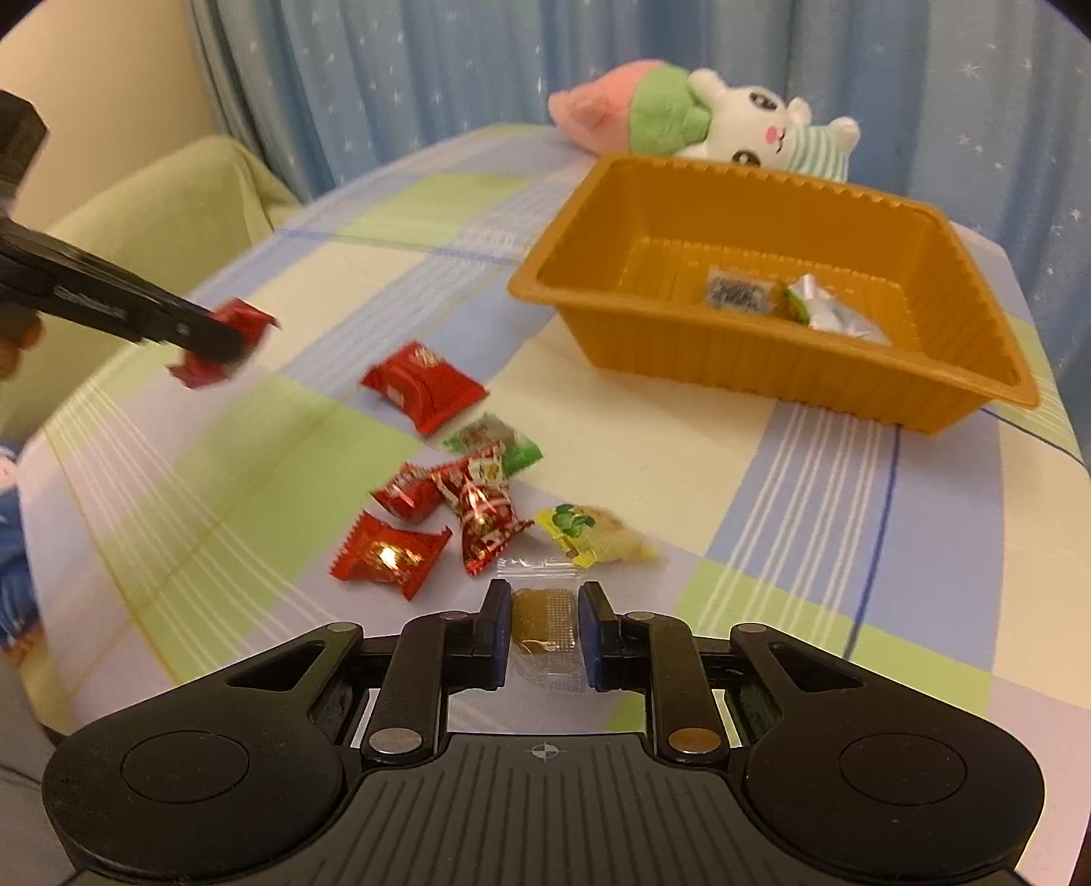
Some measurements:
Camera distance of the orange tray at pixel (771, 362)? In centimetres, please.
around 22.5 centimetres
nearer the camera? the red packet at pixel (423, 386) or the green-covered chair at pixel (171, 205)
the red packet
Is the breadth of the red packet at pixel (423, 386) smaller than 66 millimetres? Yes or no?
yes
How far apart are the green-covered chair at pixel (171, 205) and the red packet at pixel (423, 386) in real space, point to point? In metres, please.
around 1.242 metres
